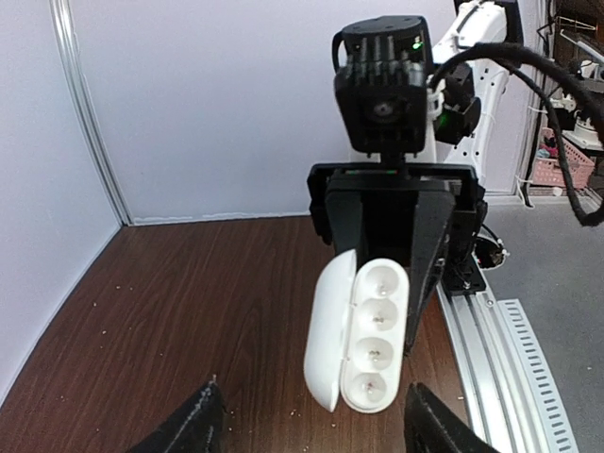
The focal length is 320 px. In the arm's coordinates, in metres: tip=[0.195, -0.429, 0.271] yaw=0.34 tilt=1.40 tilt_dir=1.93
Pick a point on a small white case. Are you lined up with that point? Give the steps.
Small white case: at (355, 344)
Going straight down, the gripper lands: below the picture
Offset right in the picture ≈ 0.015 m
Offset up in the picture ≈ 0.030 m
Picture right, in the arm's axes = (cos(yaw), sin(yaw)) = (cos(0.34), sin(0.34)) = (0.943, 0.333)
Picture up, in the arm's axes = (-sin(yaw), cos(yaw)) = (-0.333, 0.943)
Move = offset right × picture right + offset up × picture up = 0.015 × (0.943, 0.333) + 0.030 × (-0.333, 0.943) = (0.004, 0.033) m
New position = tip + move = (0.195, -0.429) + (0.004, 0.033) = (0.199, -0.396) m
Distance to move = √(0.004² + 0.033²) = 0.033 m
Lined up (within 0.02 m)? 0.033 ≥ 0.02, so no
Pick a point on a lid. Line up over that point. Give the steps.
Lid: at (327, 332)
Going straight down, the gripper lands: below the picture
Offset right in the picture ≈ 0.005 m
Offset up in the picture ≈ 0.029 m
Picture right, in the arm's axes = (cos(yaw), sin(yaw)) = (cos(0.34), sin(0.34)) = (0.943, 0.333)
Picture up, in the arm's axes = (-sin(yaw), cos(yaw)) = (-0.333, 0.943)
Move = offset right × picture right + offset up × picture up = 0.005 × (0.943, 0.333) + 0.029 × (-0.333, 0.943) = (-0.005, 0.029) m
New position = tip + move = (0.195, -0.429) + (-0.005, 0.029) = (0.190, -0.400) m
Distance to move = √((-0.005)² + 0.029²) = 0.029 m
Lined up before the move (within 0.02 m)? 0.029 ≥ 0.02, so no
